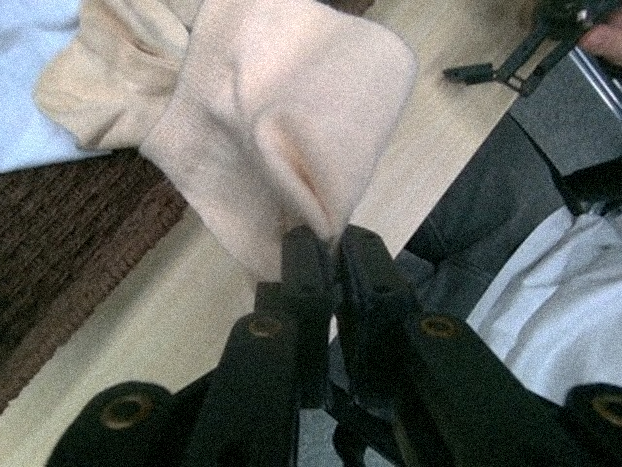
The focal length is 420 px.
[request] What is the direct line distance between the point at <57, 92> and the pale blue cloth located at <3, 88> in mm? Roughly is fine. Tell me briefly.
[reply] approx 38 mm
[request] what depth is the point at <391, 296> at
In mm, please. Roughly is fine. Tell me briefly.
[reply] Depth: 79 mm.
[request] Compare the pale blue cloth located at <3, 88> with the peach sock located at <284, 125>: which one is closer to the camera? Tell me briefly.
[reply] The peach sock, I think.
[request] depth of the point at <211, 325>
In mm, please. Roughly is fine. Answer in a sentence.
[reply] That's 326 mm.
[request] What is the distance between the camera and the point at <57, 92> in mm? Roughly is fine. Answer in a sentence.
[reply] It's 249 mm away.
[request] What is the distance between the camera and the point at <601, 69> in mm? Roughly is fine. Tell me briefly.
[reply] Somewhere near 1352 mm.
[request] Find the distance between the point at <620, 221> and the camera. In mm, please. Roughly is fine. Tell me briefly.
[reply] Around 1408 mm.
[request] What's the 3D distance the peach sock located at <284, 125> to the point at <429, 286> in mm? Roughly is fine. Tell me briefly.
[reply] About 430 mm, straight-line.
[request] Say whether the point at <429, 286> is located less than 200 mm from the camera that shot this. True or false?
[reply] False
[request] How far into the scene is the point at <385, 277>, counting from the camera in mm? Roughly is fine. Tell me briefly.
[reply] About 86 mm from the camera.
